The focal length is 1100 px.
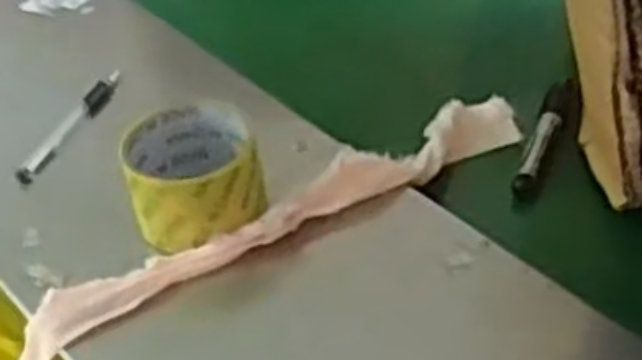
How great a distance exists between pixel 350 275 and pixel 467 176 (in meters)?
0.138

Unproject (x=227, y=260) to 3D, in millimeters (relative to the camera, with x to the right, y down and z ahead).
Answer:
(-57, 49, 675)

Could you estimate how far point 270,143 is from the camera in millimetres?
768

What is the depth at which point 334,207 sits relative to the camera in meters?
0.700

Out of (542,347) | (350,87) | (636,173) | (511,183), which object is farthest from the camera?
(350,87)

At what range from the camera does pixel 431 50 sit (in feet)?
4.248

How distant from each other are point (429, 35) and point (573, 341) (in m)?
0.735

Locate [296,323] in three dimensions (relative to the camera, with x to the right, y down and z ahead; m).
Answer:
(-0.014, 0.084, 0.644)

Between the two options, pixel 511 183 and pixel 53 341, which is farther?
pixel 511 183

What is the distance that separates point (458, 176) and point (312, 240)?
12.8cm

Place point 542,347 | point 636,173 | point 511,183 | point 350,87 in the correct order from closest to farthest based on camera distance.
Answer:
point 542,347 → point 636,173 → point 511,183 → point 350,87

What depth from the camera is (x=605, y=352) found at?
579mm

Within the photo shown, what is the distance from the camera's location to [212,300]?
0.665 m

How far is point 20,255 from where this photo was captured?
70.5cm

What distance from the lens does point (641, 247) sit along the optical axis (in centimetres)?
70.3

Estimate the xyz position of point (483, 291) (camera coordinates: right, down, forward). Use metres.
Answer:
(0.094, 0.065, 0.636)

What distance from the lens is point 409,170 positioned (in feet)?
2.355

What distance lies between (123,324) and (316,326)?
0.369 ft

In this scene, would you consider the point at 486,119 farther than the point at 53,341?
Yes

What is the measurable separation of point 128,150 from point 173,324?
119 mm

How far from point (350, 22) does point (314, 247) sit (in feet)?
1.935

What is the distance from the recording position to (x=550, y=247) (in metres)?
0.730

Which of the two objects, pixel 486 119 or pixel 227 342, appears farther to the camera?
pixel 486 119
